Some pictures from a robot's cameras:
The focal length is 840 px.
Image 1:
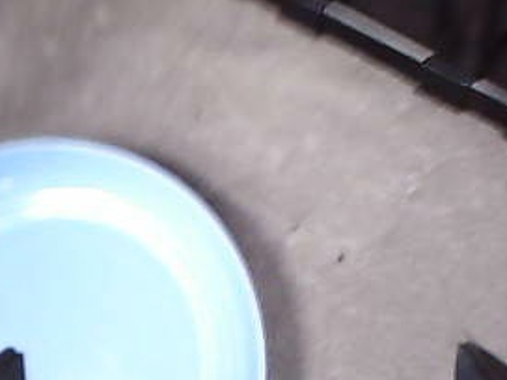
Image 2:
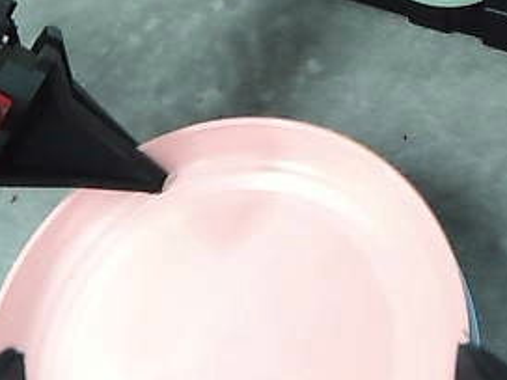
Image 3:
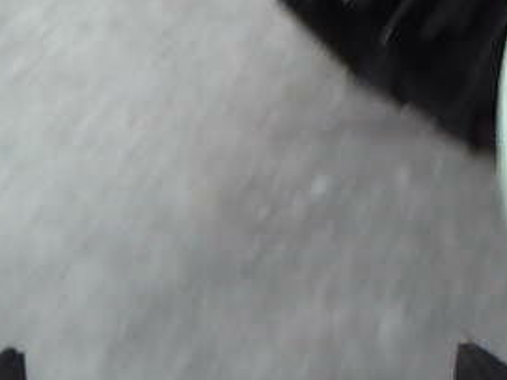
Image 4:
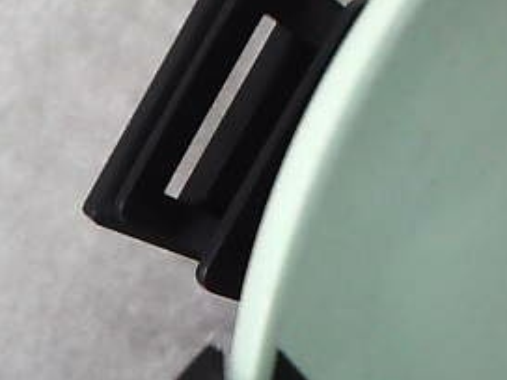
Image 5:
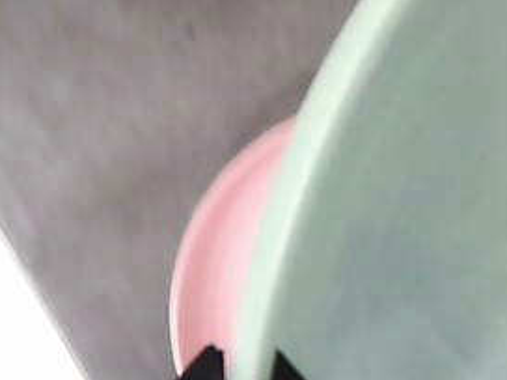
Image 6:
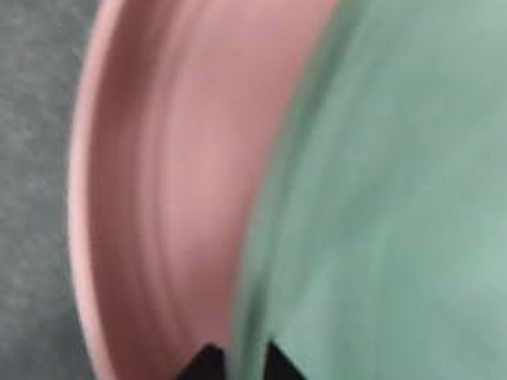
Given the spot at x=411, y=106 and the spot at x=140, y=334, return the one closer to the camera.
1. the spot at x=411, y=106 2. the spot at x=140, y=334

1

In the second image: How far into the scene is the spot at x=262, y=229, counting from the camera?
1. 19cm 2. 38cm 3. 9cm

2

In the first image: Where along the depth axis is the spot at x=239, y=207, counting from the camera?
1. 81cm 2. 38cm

2

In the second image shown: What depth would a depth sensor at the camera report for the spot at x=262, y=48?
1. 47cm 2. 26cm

1

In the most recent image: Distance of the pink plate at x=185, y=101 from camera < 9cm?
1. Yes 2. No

2

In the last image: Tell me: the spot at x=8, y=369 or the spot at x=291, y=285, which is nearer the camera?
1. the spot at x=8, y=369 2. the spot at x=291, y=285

2

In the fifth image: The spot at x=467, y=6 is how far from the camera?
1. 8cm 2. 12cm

2

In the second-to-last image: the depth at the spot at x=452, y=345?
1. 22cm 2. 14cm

2

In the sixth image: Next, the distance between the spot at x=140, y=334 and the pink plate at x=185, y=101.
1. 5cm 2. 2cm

1

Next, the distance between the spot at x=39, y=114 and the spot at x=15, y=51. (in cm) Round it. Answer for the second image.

3cm

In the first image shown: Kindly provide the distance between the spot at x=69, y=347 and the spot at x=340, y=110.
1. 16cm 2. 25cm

1

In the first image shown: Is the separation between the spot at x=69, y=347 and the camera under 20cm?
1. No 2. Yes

1

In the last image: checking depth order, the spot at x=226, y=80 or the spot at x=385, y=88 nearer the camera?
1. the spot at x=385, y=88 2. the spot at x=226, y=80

1

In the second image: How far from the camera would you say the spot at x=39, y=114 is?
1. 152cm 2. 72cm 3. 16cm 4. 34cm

4

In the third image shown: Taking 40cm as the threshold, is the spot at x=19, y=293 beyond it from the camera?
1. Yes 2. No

1

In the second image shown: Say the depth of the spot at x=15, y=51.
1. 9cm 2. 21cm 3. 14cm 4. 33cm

4

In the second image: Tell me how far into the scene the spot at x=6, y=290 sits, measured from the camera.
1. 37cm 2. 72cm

1

